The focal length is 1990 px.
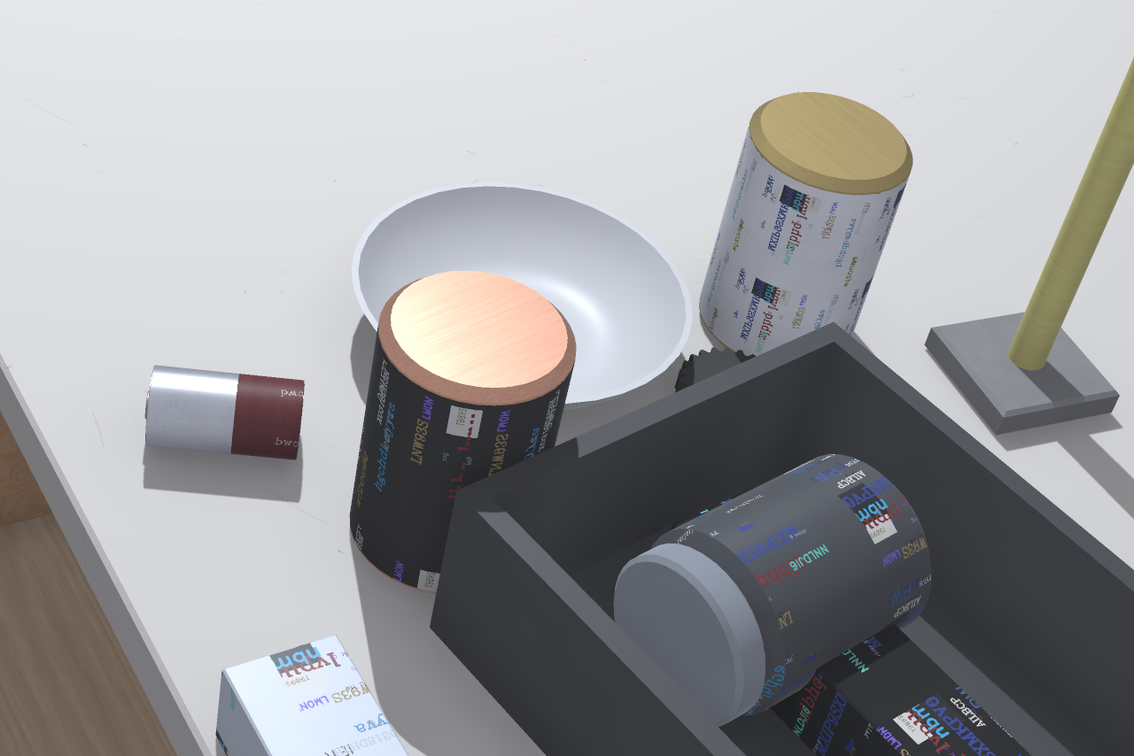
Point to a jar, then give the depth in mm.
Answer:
[776, 584], 714 mm

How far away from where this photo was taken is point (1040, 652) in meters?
0.790

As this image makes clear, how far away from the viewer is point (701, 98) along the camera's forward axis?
108.4 cm

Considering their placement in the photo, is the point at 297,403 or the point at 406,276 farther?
the point at 406,276

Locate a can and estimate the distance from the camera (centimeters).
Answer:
(452, 409), 71.3 centimeters

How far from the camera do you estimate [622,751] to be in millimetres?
691

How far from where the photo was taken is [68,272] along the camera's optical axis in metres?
0.886

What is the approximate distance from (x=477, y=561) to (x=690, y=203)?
338 mm

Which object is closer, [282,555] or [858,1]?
[282,555]

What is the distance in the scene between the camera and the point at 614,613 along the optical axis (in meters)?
0.752

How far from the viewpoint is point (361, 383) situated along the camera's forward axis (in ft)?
2.837

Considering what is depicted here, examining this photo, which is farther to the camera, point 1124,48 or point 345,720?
point 1124,48

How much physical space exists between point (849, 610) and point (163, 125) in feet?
1.455

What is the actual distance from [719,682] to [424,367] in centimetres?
15.5

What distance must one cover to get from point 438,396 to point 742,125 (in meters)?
0.413

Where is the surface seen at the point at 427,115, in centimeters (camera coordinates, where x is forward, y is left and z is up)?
(102.6, 7.2, 13.5)

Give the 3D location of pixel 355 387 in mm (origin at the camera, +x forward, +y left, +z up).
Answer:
(862, 91, -4)

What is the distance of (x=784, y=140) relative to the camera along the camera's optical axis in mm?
865

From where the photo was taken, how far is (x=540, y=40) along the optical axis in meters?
1.100
